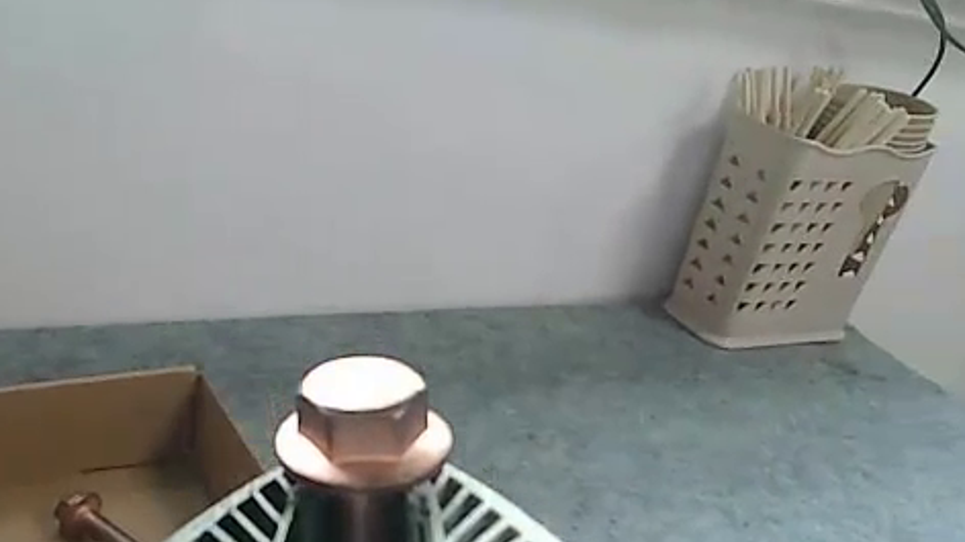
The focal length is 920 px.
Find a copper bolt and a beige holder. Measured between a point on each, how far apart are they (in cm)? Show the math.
Copper bolt: pixel (78, 516), depth: about 37.8 cm
Beige holder: pixel (798, 219), depth: about 62.7 cm
Offset in the image plane: about 43.7 cm
Depth offset = 62.7 - 37.8 = 24.9 cm
Total distance = sqrt(offset in the image plane^2 + depth offset^2) = sqrt(43.7^2 + 24.9^2) = 50.3 cm
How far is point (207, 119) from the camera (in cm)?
49.6
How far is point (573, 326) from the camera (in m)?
0.66
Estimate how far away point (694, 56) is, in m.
0.61
